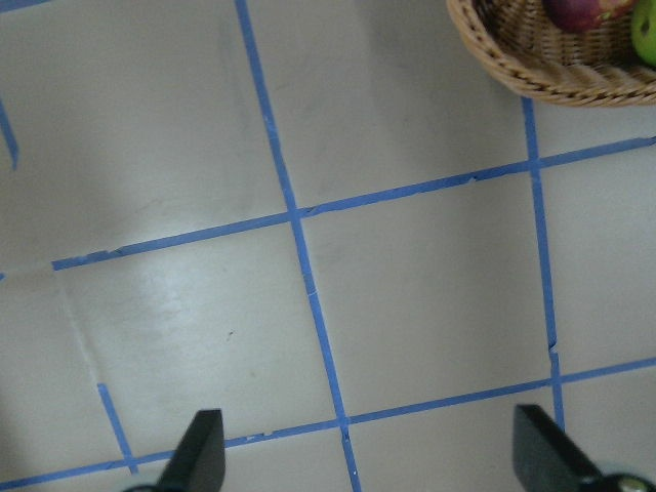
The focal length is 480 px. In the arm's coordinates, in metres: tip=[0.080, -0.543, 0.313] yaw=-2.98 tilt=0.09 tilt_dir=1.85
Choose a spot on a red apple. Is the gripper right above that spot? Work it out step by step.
Red apple: pixel (575, 15)
Going straight down, the gripper lands at: (340, 244)
Offset right in the picture ≈ 0.207 m
Offset up in the picture ≈ 0.199 m
Picture right, in the arm's axes = (cos(yaw), sin(yaw)) = (cos(-2.98), sin(-2.98)) = (-0.987, -0.161)
Picture up, in the arm's axes = (-sin(yaw), cos(yaw)) = (0.161, -0.987)
Move = offset right × picture right + offset up × picture up = 0.207 × (-0.987, -0.161) + 0.199 × (0.161, -0.987) = (-0.172, -0.230) m
Target = tip + move = (0.080, -0.543) + (-0.172, -0.230) = (-0.092, -0.773) m
Distance to move = √((-0.172)² + (-0.230)²) = 0.287 m
Lined up (within 0.02 m)? 0.287 ≥ 0.02, so no
